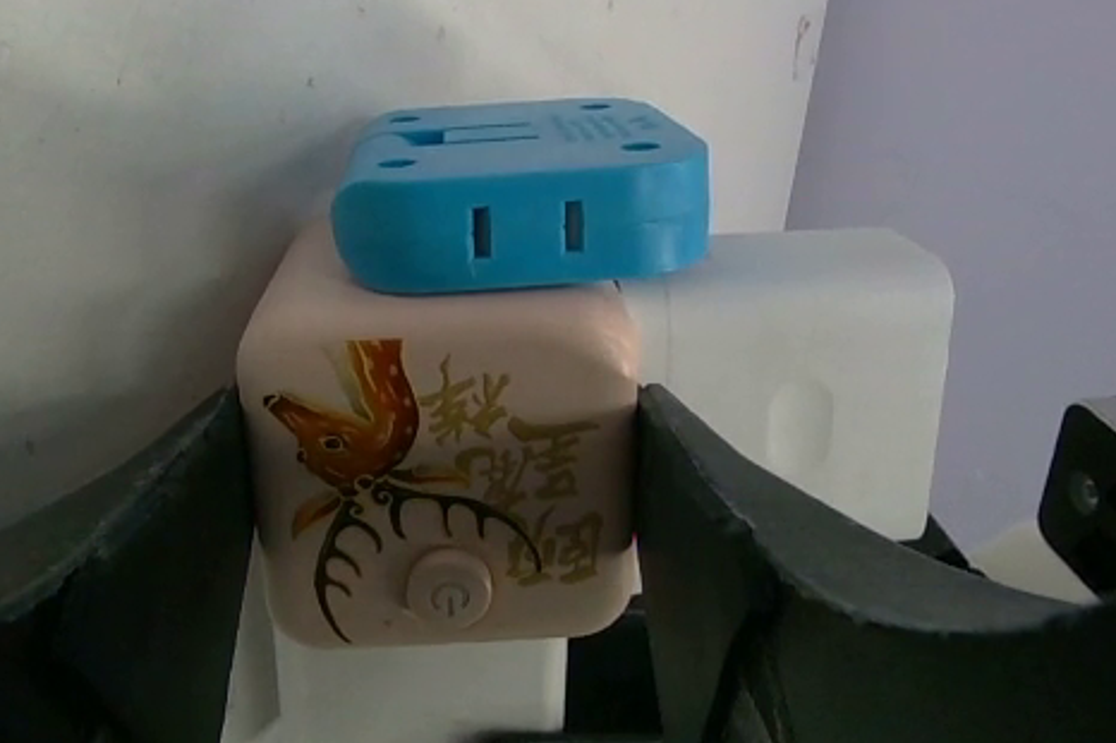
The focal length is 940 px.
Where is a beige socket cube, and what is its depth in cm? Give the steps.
Location: (444, 444)
Endpoints: (250, 433), (633, 433)
Span in the image = 633 - 250 = 383 px
Real span ~ 5.3 cm
Depth = focal length * real span / span in the image = 940 * 5.3 / 383 = 13.0 cm
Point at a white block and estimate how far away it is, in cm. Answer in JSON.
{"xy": [805, 341], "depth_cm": 15.2}
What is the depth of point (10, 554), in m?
0.085
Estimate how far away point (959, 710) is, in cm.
5.0
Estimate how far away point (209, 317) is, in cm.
16.0
